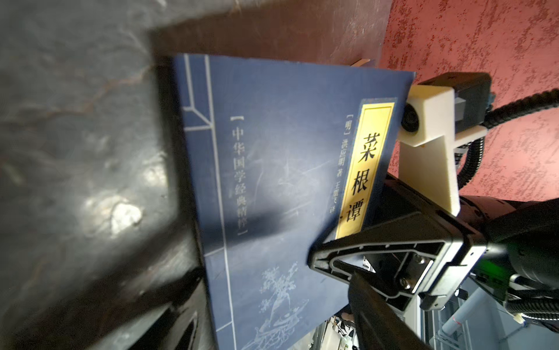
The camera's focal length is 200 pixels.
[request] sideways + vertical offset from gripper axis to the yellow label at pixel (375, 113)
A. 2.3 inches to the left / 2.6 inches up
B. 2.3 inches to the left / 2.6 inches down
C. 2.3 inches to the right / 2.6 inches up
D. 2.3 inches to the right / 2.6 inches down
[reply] C. 2.3 inches to the right / 2.6 inches up
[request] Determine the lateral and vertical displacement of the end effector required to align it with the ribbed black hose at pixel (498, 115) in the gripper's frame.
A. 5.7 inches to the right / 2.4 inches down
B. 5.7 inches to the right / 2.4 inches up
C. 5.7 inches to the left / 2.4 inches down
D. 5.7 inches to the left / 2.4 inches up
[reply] B. 5.7 inches to the right / 2.4 inches up
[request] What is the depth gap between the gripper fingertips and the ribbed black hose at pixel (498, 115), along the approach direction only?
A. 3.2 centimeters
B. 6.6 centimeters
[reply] B. 6.6 centimeters
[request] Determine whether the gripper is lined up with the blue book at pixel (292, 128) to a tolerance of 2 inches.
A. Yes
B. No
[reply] B. No
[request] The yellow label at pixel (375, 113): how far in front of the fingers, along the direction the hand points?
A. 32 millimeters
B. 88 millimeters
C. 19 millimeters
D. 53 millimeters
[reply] D. 53 millimeters
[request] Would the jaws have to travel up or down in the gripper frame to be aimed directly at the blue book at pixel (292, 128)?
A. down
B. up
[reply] B. up
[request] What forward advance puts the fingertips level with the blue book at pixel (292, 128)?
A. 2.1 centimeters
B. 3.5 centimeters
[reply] A. 2.1 centimeters
